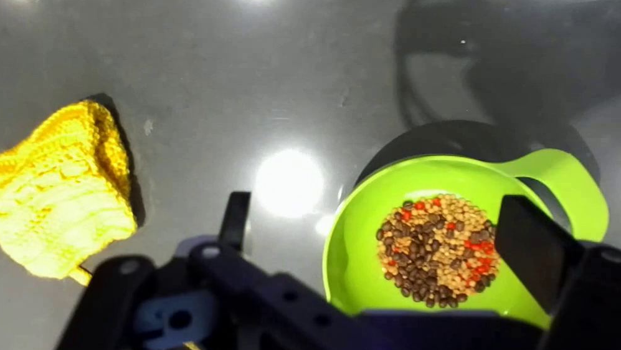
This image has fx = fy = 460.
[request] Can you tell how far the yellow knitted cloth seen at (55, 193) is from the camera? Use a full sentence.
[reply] Judging by eye, the yellow knitted cloth seen at (55, 193) is 45.5 centimeters from the camera.
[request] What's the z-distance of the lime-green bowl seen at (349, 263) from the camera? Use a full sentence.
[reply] The range from the camera to the lime-green bowl seen at (349, 263) is 43.3 centimeters.
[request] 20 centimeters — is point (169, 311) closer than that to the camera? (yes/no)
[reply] yes
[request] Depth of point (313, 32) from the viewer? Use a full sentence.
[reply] Looking through the camera, point (313, 32) is about 43.8 centimeters away.
